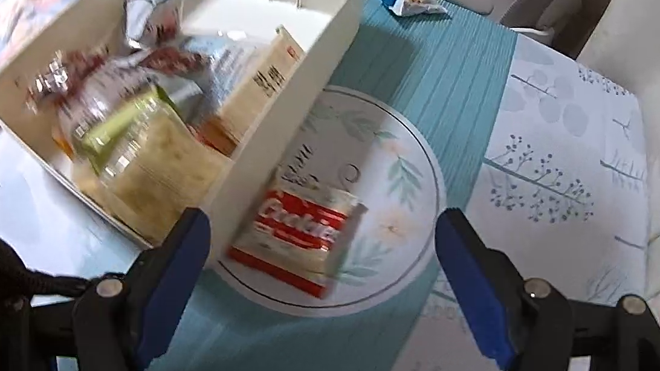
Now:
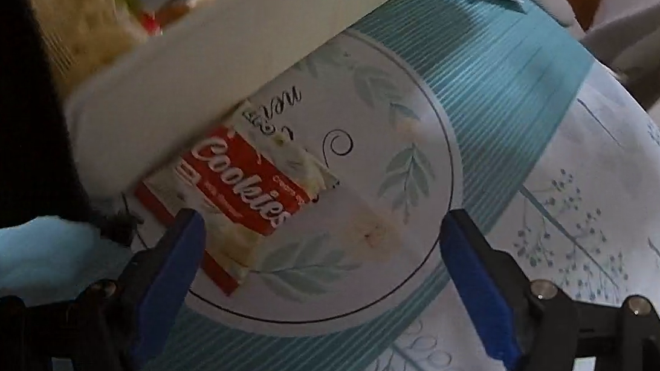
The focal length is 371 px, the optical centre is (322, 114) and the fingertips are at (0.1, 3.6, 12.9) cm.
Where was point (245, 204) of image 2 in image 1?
[309, 235]
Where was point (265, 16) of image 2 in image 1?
[281, 112]
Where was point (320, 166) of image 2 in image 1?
[344, 193]
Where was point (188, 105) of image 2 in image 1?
[249, 187]
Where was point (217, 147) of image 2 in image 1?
[275, 205]
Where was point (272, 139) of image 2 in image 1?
[308, 188]
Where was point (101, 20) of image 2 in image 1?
[185, 155]
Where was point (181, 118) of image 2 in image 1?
[247, 196]
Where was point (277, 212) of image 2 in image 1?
[331, 233]
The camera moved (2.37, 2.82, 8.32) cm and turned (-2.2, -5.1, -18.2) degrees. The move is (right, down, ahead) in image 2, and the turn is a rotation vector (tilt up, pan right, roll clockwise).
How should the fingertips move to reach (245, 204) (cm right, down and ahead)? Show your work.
Same point in image 1: (309, 235)
Lens distortion: small
With the camera's turn undone = (309, 235) rotated by (2.2, 5.1, 18.2) degrees = (307, 214)
Parallax in x = 307 - 245 = 62 px
Pixels from centre = 307 - 322 = -15 px
Depth = (focal length * move right - pixels from centre * move ahead) / parallax = (371 * 2.37 - (-15) * 8.32) / 62 = (879.27 - (-124.8)) / 62 = 1004.07 / 62 = 16.2 cm
Right of the camera: about -3.5 cm
Down from the camera: about 4.1 cm
From the fingertips = (right, down, depth) - fingertips = (-3.5, 4.1, 16.2) - (0.1, 3.6, 12.9) = (-3.6, 0.5, 3.3) cm
Would the fingertips close on that exact spot? no
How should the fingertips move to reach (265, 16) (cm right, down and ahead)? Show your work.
Same point in image 1: (281, 112)
Lens distortion: small
With the camera's turn undone = (281, 112) rotated by (2.2, 5.1, 18.2) degrees = (319, 91)
Parallax in y = 91 - 16 = 75 px
Pixels from centre = 91 - 114 = -23 px
Depth = (focal length * move down - pixels from centre * move ahead) / parallax = (371 * 2.82 - (-23) * 8.32) / 75 = (1046.22 - (-191.36)) / 75 = 1237.58 / 75 = 16.5 cm
Right of the camera: about -2.6 cm
Down from the camera: about -4.5 cm
From the fingertips = (right, down, depth) - fingertips = (-2.6, -4.5, 16.5) - (0.1, 3.6, 12.9) = (-2.7, -8.1, 3.6) cm
Would the fingertips close on that exact spot? no
